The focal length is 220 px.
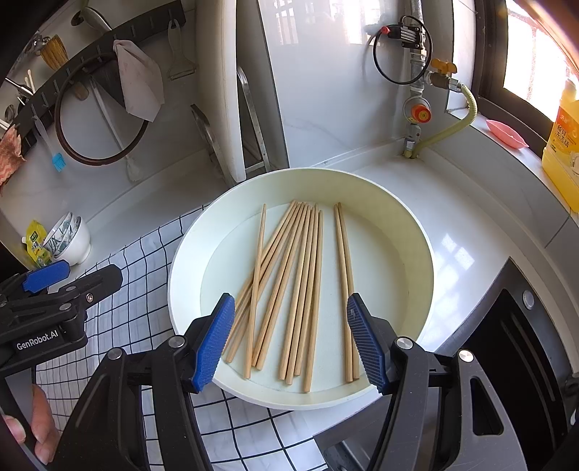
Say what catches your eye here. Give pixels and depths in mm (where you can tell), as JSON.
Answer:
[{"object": "round white tray", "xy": [409, 232], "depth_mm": 234}, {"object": "black stove", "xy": [521, 348]}, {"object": "gas valve", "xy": [416, 112], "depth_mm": 288}, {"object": "yellow oil bottle", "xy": [565, 145]}]

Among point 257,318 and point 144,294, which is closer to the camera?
point 257,318

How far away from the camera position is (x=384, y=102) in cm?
32.7

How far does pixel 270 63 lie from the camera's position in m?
0.208

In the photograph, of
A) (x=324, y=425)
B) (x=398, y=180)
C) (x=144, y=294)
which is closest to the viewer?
(x=324, y=425)

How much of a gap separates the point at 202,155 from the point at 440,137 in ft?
1.741

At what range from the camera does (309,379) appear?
0.190 meters

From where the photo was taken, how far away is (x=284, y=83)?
237mm

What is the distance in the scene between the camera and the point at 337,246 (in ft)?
0.921

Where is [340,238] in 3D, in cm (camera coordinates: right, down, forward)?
(6.4, -1.0, 28.0)

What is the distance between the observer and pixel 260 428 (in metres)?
0.183

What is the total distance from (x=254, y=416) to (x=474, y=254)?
0.385 m

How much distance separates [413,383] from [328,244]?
0.237 meters

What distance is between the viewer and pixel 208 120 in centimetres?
27.6

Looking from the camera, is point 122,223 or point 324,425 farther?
point 122,223

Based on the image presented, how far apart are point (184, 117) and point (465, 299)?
630 millimetres

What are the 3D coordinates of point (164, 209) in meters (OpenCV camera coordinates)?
(-0.279, -0.083, 0.431)

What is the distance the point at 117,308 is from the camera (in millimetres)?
294
